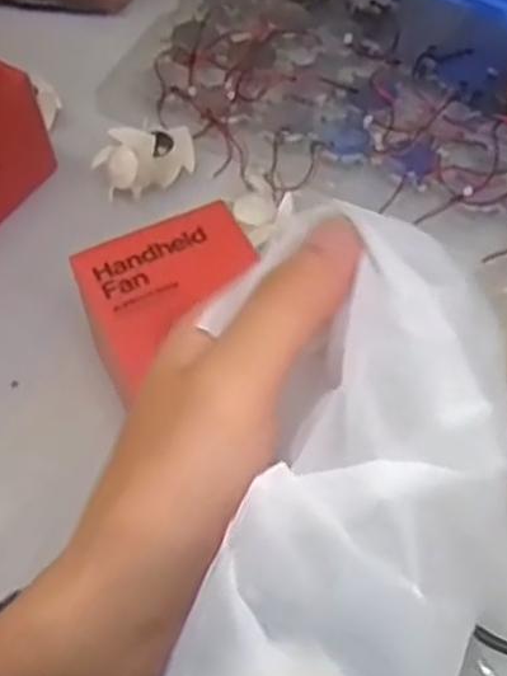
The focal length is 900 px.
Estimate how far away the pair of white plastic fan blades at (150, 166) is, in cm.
54.2
